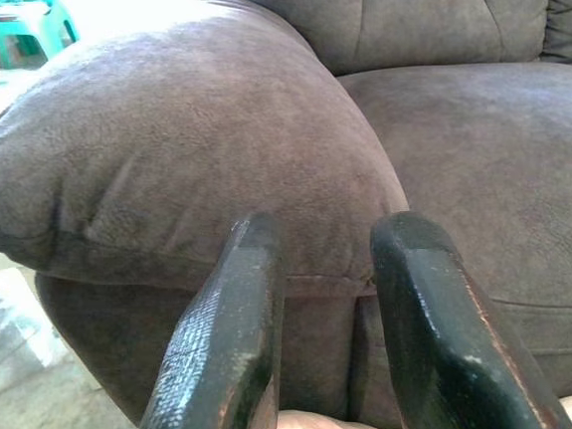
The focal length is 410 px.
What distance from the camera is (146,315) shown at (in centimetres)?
27.3

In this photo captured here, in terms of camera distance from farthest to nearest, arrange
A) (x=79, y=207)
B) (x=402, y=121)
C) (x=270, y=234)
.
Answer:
(x=402, y=121), (x=79, y=207), (x=270, y=234)

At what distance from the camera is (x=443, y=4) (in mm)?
659

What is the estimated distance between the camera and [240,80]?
23.7 cm

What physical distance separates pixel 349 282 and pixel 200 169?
4.23 inches

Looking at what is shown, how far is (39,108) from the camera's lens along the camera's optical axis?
0.679 ft

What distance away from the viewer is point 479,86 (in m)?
0.531

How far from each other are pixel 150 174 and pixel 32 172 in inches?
2.15

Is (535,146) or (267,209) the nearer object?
(267,209)

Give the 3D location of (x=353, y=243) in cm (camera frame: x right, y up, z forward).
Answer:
(3.8, -1.6, 22.4)

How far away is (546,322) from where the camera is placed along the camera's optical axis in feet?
1.035

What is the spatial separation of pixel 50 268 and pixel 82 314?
0.071 m

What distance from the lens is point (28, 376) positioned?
0.757m

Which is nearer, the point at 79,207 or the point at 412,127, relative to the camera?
the point at 79,207

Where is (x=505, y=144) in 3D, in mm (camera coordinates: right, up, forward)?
(225, 71, 399)

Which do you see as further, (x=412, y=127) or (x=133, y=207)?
(x=412, y=127)

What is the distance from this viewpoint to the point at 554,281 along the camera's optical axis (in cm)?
31.5

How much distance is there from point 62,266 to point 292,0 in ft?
1.849

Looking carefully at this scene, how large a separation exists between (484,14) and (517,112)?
1.111 ft

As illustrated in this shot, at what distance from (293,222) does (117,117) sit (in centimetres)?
10.1

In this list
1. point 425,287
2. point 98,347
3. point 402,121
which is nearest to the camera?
point 425,287

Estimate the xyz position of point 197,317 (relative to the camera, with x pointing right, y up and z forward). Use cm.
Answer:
(-1.3, -1.6, 6.2)

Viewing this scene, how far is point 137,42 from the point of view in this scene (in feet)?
0.868
